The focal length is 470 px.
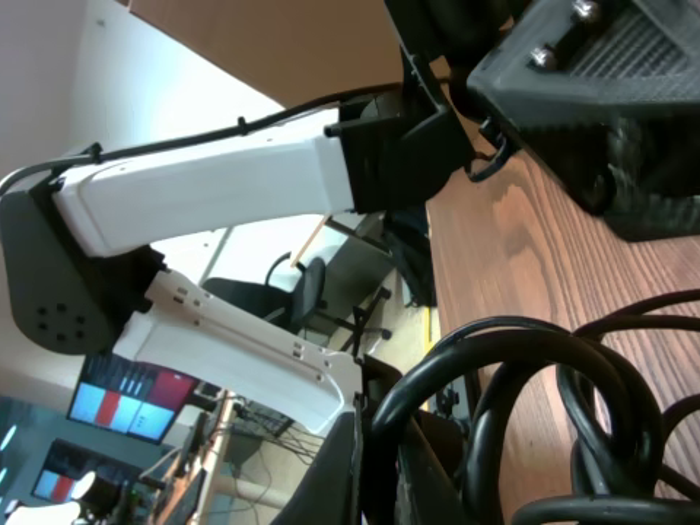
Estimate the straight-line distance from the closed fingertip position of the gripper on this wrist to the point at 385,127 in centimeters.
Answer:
20.0

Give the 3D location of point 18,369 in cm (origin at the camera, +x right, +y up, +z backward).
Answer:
(-228.2, -74.0, -338.0)

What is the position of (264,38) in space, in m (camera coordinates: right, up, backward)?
(-0.139, 0.369, -0.785)

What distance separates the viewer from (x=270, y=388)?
38.8 cm

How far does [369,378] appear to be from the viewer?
0.443 meters

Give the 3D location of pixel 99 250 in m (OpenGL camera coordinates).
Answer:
(-0.158, 0.008, -0.309)

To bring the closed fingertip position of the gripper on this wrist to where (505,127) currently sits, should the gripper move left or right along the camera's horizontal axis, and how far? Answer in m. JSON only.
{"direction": "right", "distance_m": 0.055}

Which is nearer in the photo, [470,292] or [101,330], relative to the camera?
[101,330]

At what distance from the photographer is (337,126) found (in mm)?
263

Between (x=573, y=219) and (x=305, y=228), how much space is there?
2.171 m

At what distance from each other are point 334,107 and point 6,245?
0.701 ft

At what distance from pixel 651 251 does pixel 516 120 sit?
0.999 ft

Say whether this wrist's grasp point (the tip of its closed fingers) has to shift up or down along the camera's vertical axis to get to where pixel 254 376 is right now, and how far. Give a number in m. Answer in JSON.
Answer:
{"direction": "down", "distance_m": 0.057}

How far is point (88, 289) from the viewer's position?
0.311 meters

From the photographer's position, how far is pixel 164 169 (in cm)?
27.8

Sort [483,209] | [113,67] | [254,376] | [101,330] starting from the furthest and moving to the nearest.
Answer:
[113,67] > [483,209] > [254,376] > [101,330]

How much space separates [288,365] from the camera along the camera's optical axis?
0.387 meters

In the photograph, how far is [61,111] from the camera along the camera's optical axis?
2417 mm

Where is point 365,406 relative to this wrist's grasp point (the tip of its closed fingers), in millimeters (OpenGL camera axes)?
(8, -90, -315)

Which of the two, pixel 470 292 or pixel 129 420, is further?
pixel 129 420

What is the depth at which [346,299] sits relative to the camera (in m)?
2.898

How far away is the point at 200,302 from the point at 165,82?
227.0 centimetres

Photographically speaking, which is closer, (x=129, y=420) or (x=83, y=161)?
(x=83, y=161)

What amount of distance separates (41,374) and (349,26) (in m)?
3.603

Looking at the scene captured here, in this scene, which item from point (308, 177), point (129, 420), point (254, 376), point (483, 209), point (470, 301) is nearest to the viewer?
point (308, 177)

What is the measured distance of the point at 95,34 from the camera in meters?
2.218

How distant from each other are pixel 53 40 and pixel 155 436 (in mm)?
1842
